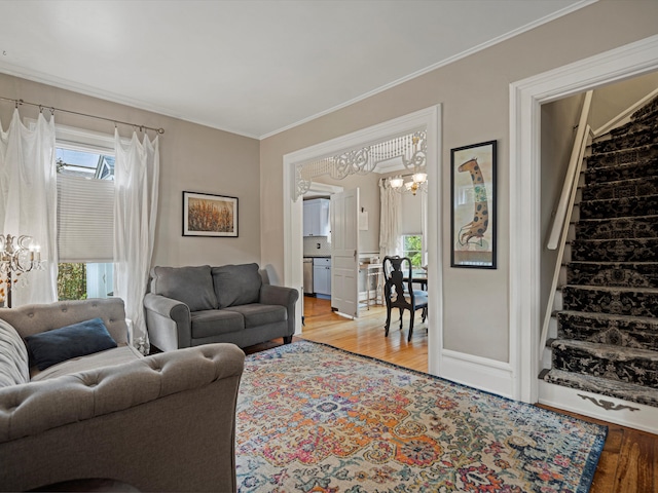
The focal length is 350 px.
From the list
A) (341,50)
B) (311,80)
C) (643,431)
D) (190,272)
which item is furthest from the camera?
(190,272)

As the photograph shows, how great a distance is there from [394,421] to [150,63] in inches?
135

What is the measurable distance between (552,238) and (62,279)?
4487 mm

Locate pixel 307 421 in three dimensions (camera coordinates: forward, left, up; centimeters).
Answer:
(226, 14, -114)

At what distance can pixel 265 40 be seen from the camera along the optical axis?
8.72ft

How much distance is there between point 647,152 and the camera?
3344 mm

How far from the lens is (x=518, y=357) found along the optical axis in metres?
2.53

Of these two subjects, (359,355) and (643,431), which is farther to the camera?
(359,355)

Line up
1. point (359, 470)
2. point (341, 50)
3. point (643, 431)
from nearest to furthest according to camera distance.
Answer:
point (359, 470), point (643, 431), point (341, 50)

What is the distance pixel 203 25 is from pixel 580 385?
3.64 metres

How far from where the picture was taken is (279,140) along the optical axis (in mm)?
4730

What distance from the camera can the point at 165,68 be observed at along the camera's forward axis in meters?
3.06

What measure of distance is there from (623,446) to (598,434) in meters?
0.11

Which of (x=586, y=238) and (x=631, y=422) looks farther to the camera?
(x=586, y=238)

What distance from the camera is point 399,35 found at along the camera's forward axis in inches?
103

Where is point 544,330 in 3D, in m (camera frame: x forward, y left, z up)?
(2.67, -1.66, -0.65)

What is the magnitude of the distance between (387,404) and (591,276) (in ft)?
7.04

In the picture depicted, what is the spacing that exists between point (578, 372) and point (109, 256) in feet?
14.3

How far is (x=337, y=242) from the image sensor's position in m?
6.05

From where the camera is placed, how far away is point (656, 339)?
94.6 inches

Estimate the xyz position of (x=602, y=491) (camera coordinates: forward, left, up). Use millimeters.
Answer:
(1610, -1275, -1141)

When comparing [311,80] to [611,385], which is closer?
[611,385]

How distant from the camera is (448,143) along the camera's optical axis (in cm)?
295
